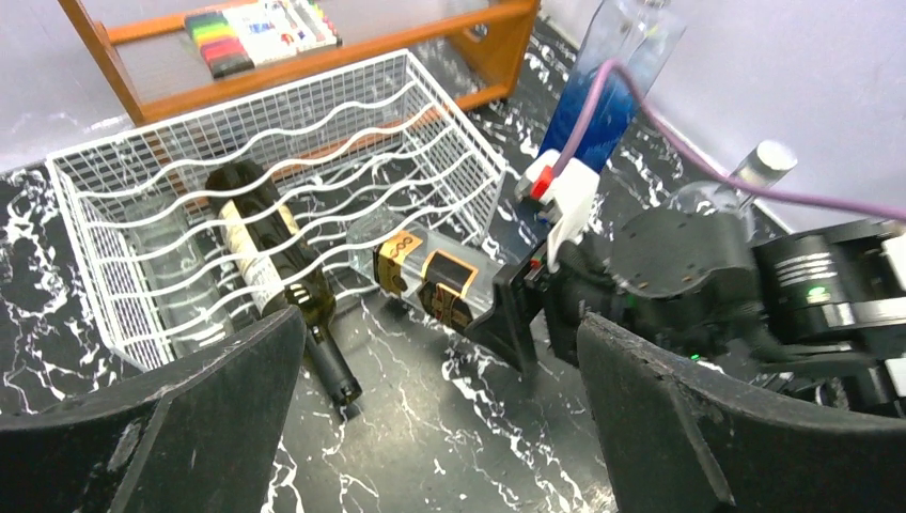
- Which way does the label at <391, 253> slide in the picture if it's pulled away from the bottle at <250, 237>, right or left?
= right
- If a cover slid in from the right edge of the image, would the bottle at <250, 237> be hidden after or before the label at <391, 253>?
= after
